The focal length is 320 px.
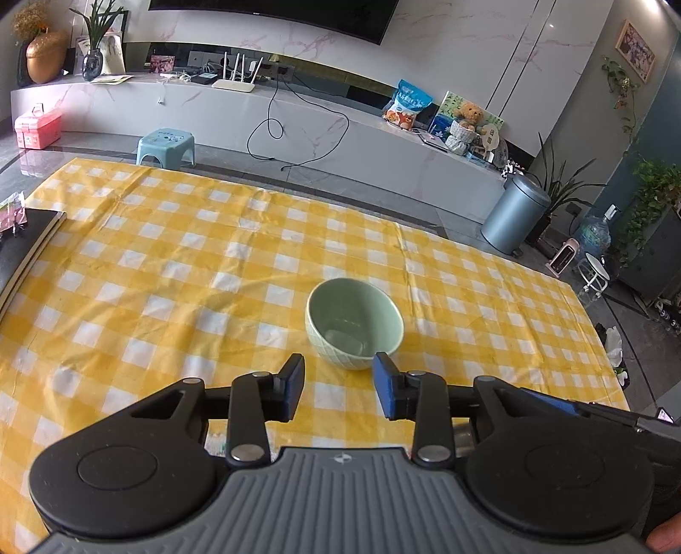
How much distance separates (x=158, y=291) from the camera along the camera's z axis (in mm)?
300

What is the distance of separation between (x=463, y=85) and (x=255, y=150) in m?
1.136

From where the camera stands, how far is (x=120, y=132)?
3.970 ft

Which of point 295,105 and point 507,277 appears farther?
point 295,105

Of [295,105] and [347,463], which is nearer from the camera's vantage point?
[347,463]

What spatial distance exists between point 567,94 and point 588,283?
1235 mm

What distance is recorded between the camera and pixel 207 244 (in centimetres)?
37.0

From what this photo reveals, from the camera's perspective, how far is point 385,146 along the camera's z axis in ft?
4.582

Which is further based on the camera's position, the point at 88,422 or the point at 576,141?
the point at 576,141

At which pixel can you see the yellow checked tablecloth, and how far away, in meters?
(170, 273), 0.322 meters

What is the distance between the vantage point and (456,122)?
1420mm

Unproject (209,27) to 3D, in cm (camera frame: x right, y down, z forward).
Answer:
(-66.3, -129.4, 109.7)

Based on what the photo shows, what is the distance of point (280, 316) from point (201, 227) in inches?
6.74

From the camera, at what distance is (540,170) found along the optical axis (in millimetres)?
1653

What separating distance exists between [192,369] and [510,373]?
39.2cm

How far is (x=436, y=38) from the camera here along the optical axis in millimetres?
1176

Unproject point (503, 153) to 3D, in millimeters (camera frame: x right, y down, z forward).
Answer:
(943, -760, 1563)

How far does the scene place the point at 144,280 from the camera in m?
0.302
